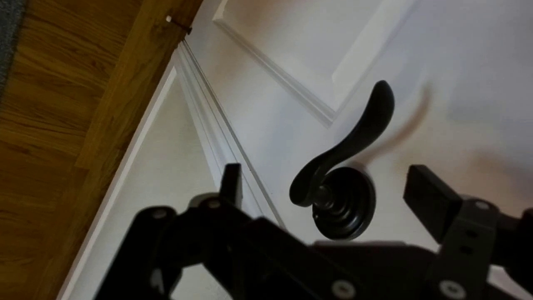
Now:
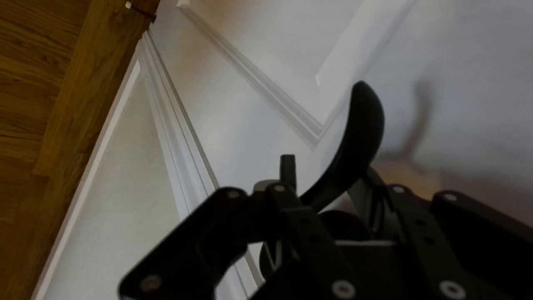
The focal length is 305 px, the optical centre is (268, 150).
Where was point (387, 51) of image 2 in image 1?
[385, 55]
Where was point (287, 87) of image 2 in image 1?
[309, 84]
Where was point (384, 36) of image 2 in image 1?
[384, 44]
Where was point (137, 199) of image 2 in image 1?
[174, 184]
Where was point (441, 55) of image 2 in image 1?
[421, 57]
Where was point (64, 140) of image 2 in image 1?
[104, 137]
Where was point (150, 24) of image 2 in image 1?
[186, 35]
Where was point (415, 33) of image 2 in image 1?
[405, 42]
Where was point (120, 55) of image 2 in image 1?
[157, 62]
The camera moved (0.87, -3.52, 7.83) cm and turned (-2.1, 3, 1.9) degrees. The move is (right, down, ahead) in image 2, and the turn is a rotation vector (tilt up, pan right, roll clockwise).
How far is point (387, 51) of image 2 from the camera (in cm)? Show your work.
Match in image 1: (385, 55)
Lens distortion: small
Corrected for the turn = (385, 55) rotated by (2.1, -3, -1.9) degrees = (365, 41)
Disparity in x = 365 − 387 = -22 px
Pixels from centre = 365 − 268 = 97 px
Depth = (focal length × move right − pixels from centre × move ahead) ÷ disparity = (305 × 0.87 − 97 × 7.83) ÷ (-22) = (265.35 − 759.51) ÷ (-22) = -494.16 ÷ (-22) = 22.5 cm
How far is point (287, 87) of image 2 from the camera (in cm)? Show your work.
Match in image 1: (309, 84)
Lens distortion: small
Corrected for the turn = (309, 84) rotated by (2.1, -3, -1.9) degrees = (291, 72)
Disparity in y = 72 − 87 = -15 px
Pixels from centre = 72 − 150 = -78 px
Depth = (focal length × move down − pixels from centre × move ahead) ÷ disparity = (305 × (-3.52) − (-78) × 7.83) ÷ (-15) = (-1073.6 − (-610.74)) ÷ (-15) = -462.86 ÷ (-15) = 30.9 cm
